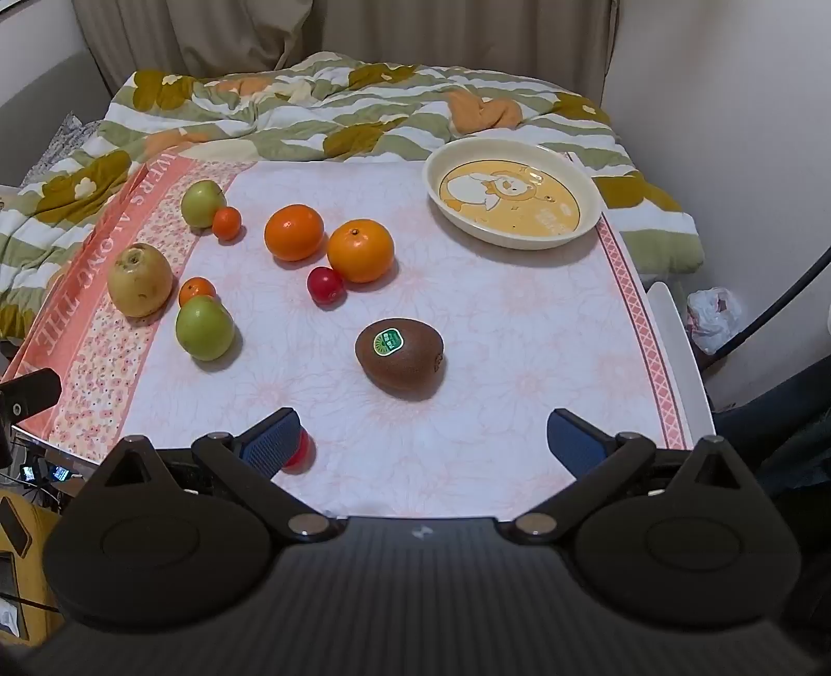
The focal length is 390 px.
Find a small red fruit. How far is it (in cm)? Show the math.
Position in the image: (324, 285)
Edges: (309, 292), (340, 277)
Size in the image = sqrt((340 - 309)**2 + (292 - 277)**2) = 34 px
True size ~ 2.9 cm
Distance = focal length * true size / size in the image = 390 * 2.9 / 34 = 33.3 cm
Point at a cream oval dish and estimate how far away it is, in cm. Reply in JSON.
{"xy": [512, 193], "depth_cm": 42.5}
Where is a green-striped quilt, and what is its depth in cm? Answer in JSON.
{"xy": [333, 106], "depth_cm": 95.7}
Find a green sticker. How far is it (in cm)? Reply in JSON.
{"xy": [388, 341], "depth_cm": 26.6}
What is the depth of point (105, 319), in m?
0.317
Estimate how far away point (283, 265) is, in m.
0.359
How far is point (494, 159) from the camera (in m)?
0.460
